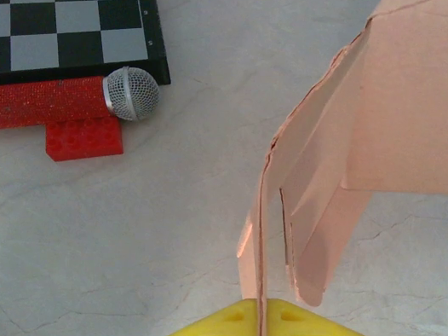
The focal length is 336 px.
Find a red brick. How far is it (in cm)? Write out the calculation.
Position in the image: (84, 141)
Edge pixels: (81, 120), (86, 158)
Span in the image = √((86 - 81)² + (158 - 120)²) = 38 px
Actual span ≈ 3.6 cm
Distance = focal length · actual span / span in the image = 336 · 3.6 / 38 = 31.8 cm
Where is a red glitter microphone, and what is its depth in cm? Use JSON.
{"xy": [128, 91], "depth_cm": 30.0}
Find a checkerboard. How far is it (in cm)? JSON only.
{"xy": [69, 30], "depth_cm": 32.2}
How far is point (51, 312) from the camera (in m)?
0.275
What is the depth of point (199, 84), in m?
0.370
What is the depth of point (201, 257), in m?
0.307
